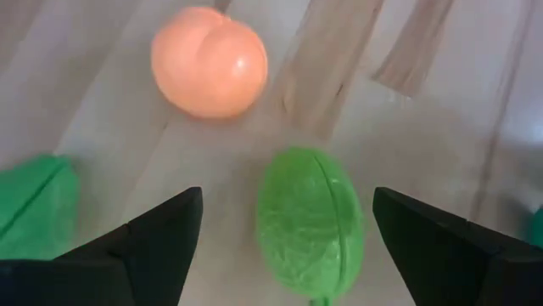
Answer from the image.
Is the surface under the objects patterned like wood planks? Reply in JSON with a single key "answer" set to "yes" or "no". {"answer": "yes"}
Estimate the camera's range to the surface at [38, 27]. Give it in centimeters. approx. 15.1 centimetres
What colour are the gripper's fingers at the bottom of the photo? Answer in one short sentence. The gripper's fingers are black.
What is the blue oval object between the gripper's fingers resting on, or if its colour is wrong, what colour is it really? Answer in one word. Green
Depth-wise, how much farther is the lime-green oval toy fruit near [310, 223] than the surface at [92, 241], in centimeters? approx. 5.2 centimetres
